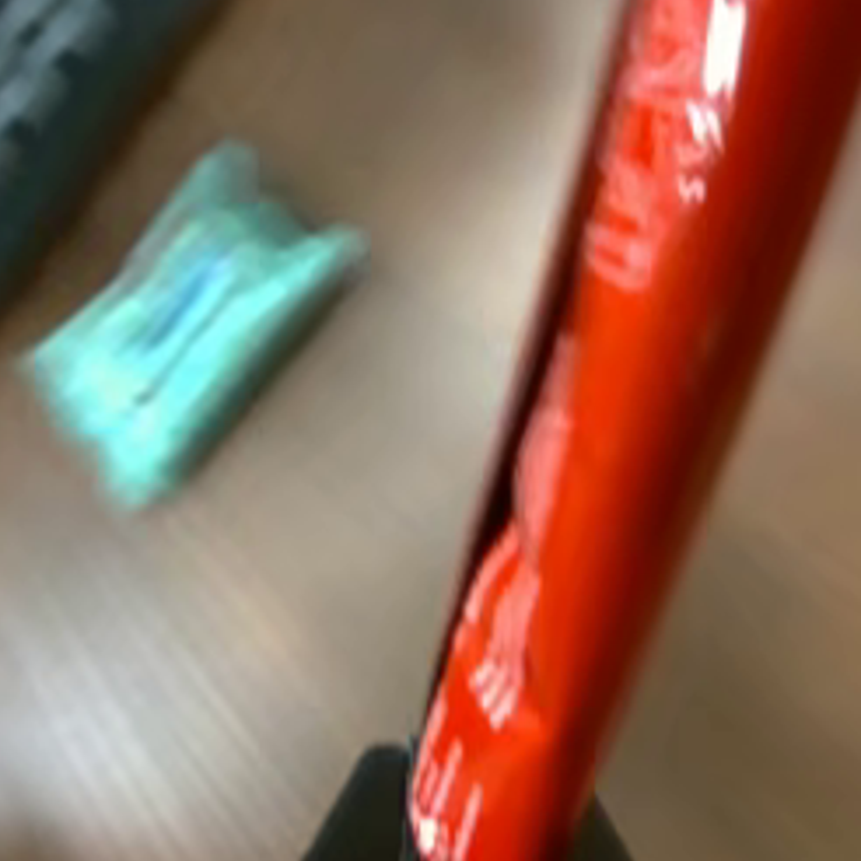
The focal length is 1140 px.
Question: Actual length of the green packet, please.
Answer: 0.13 m

Question: Does the green packet stretch wider than 0.056 m? Write 1 for yes and 0 for no.
Answer: 1

Question: depth from camera for the green packet
Answer: 0.44 m

